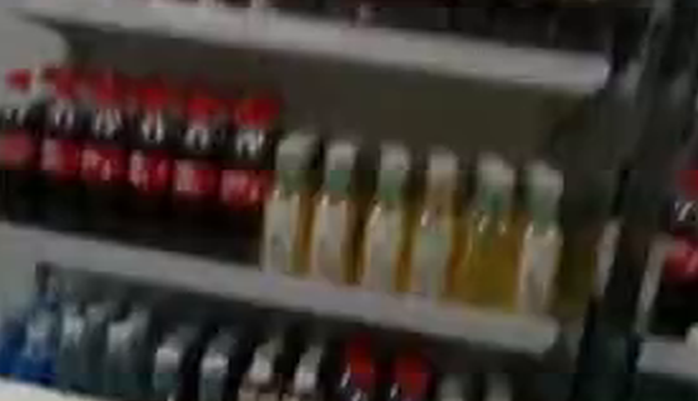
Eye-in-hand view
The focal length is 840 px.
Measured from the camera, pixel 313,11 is 123.3 centimeters away.
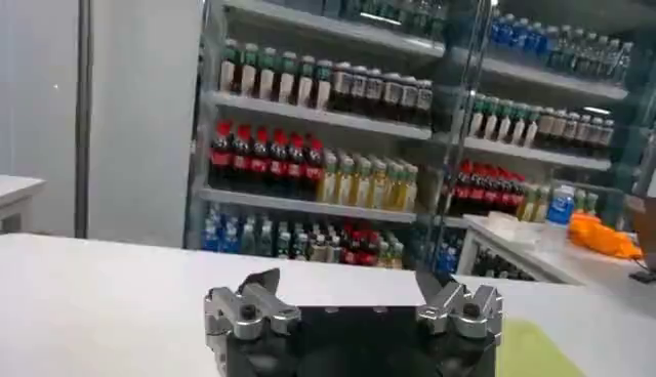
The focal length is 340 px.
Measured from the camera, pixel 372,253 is 144.6 centimeters away.
